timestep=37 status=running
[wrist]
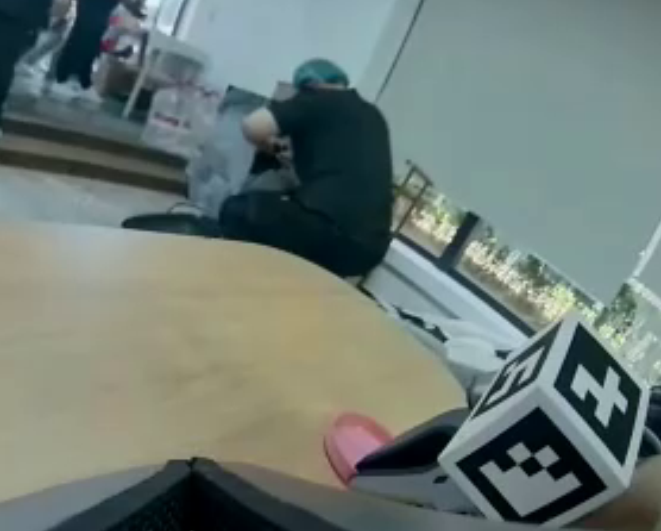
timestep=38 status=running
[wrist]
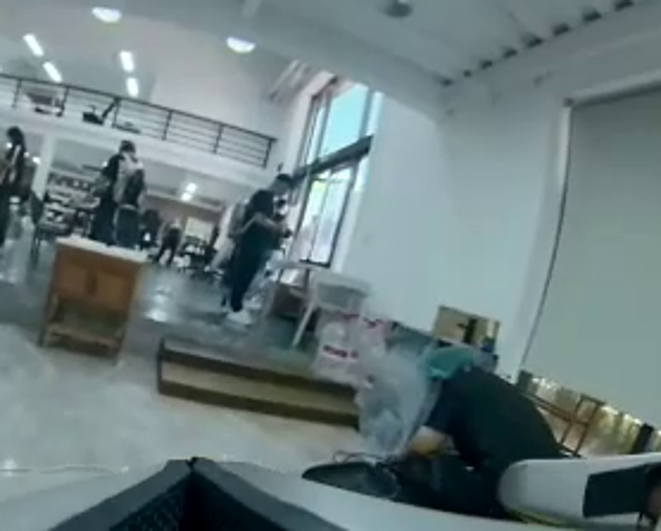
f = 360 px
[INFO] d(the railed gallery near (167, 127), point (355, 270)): 10.5 ft.
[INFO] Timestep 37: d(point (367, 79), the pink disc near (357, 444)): 7.5 ft.
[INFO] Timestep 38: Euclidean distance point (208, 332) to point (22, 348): 4.5 ft.
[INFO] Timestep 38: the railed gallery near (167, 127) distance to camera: 15.0 ft.
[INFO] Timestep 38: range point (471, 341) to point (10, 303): 10.5 ft.
